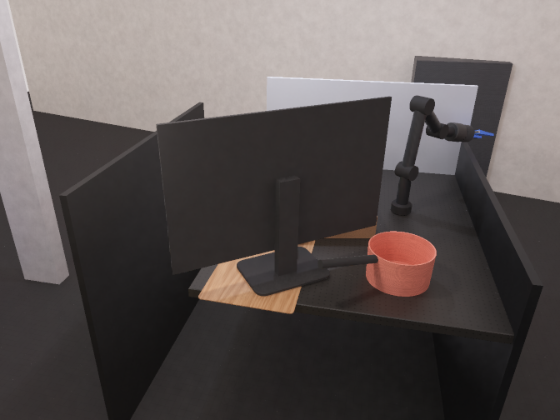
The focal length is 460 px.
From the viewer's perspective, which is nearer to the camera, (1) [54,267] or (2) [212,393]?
(2) [212,393]

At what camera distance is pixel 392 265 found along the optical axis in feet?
3.733

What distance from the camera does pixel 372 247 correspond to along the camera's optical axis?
125.8 cm

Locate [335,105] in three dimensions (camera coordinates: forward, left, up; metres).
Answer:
(1.110, -0.133, 0.252)

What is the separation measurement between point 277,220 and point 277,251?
8.9cm

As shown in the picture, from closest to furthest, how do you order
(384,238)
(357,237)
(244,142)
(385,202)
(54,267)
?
(244,142), (384,238), (357,237), (385,202), (54,267)

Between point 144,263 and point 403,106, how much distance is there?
3.797 ft

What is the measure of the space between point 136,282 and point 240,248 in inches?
22.15

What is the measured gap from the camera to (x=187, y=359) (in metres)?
1.859

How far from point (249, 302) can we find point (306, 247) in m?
0.304

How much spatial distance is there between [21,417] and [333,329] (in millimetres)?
1259

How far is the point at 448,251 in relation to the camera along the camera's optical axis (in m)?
1.371

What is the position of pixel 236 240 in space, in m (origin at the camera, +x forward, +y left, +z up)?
(1.141, 0.109, -0.076)

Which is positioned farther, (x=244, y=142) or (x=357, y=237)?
(x=357, y=237)

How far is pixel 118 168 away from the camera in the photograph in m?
1.350

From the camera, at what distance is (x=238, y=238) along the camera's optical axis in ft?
3.748

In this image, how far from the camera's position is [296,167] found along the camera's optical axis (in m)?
1.133

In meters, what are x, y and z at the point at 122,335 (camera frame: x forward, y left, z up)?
(1.475, 0.515, -0.409)

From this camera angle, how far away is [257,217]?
114.3 cm

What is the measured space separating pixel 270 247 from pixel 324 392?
32.02 inches

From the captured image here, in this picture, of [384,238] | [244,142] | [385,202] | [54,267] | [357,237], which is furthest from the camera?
[54,267]

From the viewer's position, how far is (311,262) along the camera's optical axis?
4.195 feet

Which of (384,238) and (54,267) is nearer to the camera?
(384,238)
